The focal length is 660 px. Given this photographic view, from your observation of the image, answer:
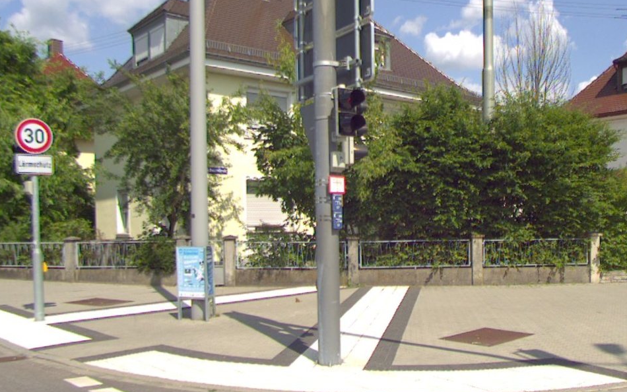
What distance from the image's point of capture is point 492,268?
16.1 meters

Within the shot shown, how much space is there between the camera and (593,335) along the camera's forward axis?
896 centimetres

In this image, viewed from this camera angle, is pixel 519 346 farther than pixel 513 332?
No

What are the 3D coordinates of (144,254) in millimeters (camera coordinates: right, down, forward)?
(-4335, 1474, 17376)

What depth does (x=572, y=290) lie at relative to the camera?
14.3 meters

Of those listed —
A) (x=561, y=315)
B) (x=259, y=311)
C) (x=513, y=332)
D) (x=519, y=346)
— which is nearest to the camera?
(x=519, y=346)

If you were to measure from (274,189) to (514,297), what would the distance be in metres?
6.33

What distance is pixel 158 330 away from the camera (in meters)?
10.4

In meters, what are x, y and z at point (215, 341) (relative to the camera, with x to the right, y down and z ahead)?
(-1.34, 1.95, 9.12)

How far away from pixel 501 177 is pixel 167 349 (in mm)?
10074

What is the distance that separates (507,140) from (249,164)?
336 inches

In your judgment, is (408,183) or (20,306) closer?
(20,306)

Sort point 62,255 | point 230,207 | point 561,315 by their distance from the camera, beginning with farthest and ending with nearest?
point 230,207, point 62,255, point 561,315

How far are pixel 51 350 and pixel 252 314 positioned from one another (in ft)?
11.8

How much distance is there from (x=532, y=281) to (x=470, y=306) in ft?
15.2

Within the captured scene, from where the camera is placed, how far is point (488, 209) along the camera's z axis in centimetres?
1644

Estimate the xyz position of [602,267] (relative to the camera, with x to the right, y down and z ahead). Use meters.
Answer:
(7.43, 1.76, 16.20)

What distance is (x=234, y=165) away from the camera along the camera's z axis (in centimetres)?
2044

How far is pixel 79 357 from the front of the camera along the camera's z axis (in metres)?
8.36

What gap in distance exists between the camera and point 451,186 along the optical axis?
15632mm

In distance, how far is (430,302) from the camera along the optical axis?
12.8 meters

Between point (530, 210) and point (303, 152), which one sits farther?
point (530, 210)

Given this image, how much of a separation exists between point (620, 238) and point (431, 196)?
516cm
